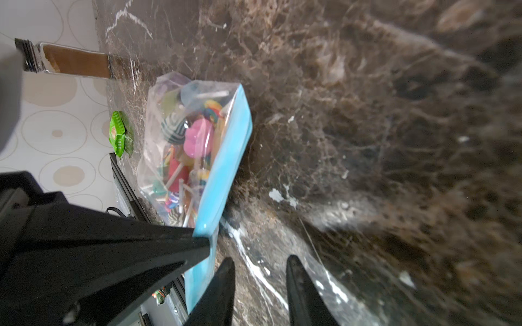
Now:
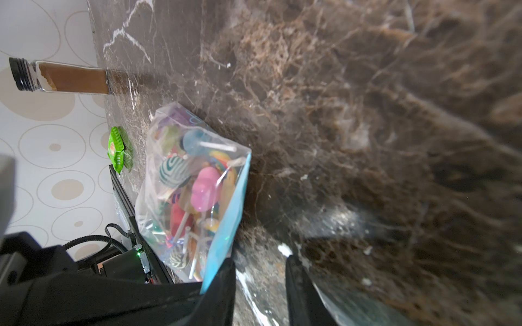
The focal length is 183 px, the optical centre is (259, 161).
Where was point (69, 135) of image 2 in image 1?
[71, 122]
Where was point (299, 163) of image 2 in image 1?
[287, 107]
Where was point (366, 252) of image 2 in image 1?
[344, 176]
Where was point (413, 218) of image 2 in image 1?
[380, 134]
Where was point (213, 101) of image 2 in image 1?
[210, 64]
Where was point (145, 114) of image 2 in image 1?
[146, 91]
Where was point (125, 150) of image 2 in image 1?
[126, 133]
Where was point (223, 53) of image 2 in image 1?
[219, 15]
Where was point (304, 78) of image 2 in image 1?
[290, 25]
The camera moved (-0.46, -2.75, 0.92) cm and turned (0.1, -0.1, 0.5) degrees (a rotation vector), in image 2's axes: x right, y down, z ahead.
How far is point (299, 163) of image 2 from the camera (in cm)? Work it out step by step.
Same point in image 1: (287, 107)
Lens distortion: small
Corrected for the turn = (287, 107) rotated by (-0.1, 0.1, -0.5) degrees = (287, 107)
Parallax in y = 107 - 163 = -56 px
Pixels from centre = 107 - 161 = -54 px
Depth = (focal length * move down - pixels from centre * move ahead) / parallax = (183 * (-2.75) - (-54) * 0.92) / (-56) = (-503.25 - (-49.68)) / (-56) = -453.57 / (-56) = 8.1 cm
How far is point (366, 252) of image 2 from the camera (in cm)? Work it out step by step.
Same point in image 1: (344, 176)
Lens distortion: small, but non-square pixels can throw off triangulation
Depth by eye: about 7.3 cm
